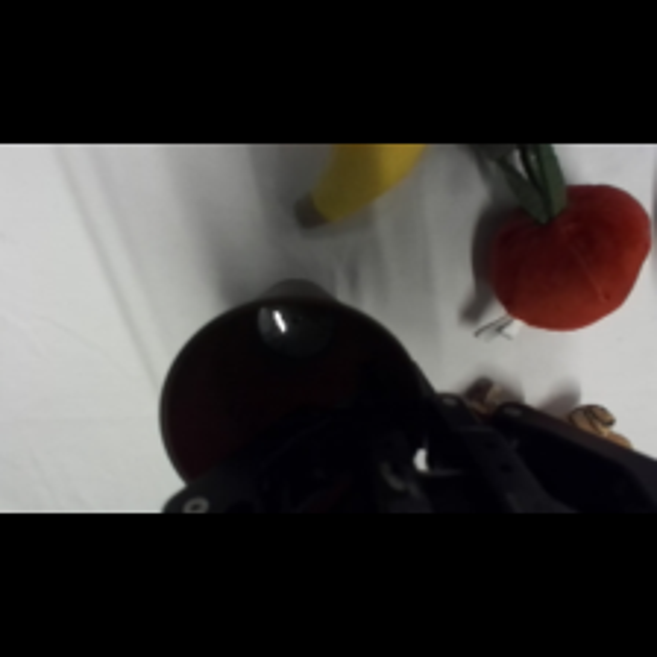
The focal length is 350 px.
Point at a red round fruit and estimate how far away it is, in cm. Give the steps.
Location: (570, 271)
Edges: (555, 218), (599, 317)
Size in the image = sqrt((599 - 555)^2 + (317 - 218)^2) = 108 px
Actual size ≈ 5.7 cm
Depth = focal length * actual size / size in the image = 350 * 5.7 / 108 = 18.5 cm
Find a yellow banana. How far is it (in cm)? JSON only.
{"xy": [356, 174], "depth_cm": 18.2}
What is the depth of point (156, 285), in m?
0.228
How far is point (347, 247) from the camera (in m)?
0.227
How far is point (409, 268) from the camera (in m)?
0.234
